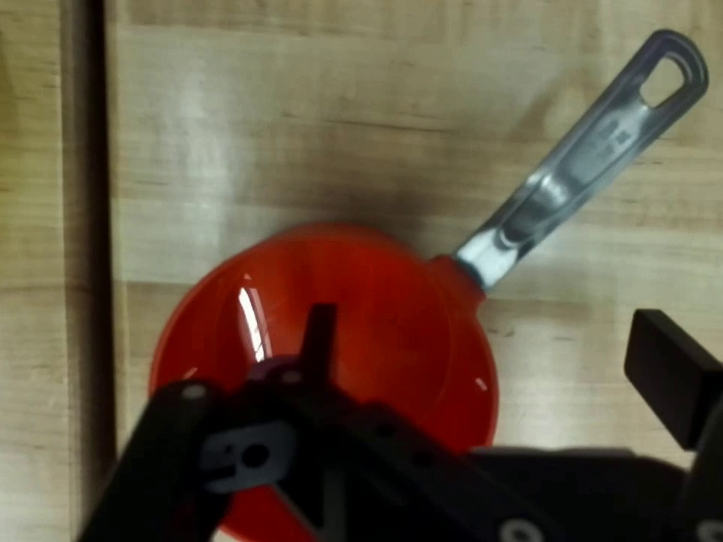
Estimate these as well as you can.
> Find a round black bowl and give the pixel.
There isn't a round black bowl in this view.
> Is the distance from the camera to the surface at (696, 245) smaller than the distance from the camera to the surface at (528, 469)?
no
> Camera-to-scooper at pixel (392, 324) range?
It's 16.7 centimetres away.
